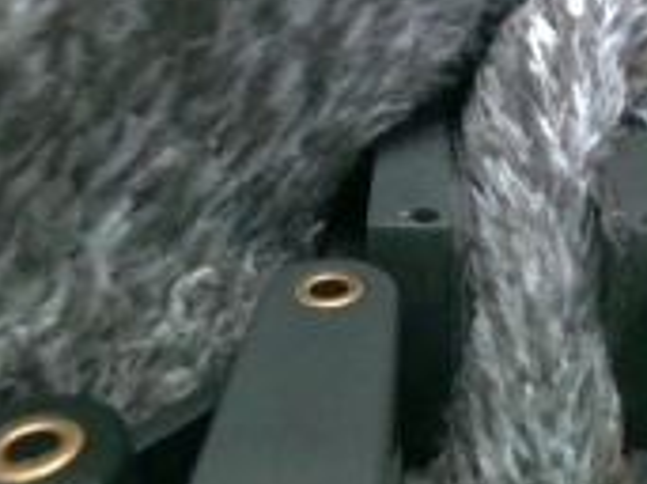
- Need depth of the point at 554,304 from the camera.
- Approximately 0.080m
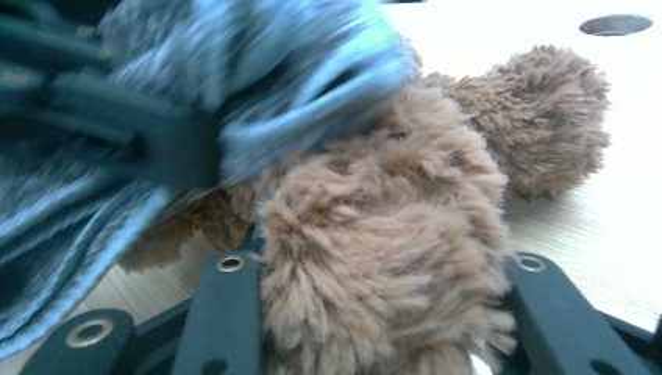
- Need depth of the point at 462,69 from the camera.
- Approximately 0.305m
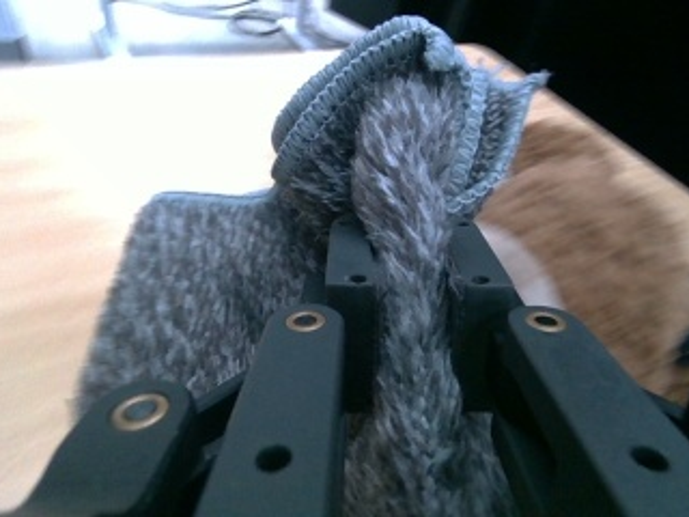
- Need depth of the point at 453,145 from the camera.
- Approximately 0.101m
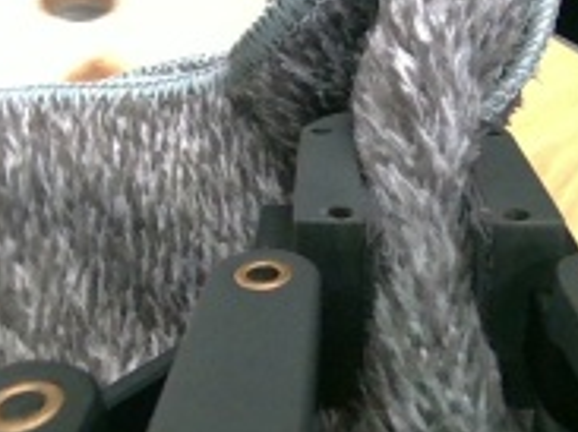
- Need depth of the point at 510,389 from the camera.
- Approximately 0.085m
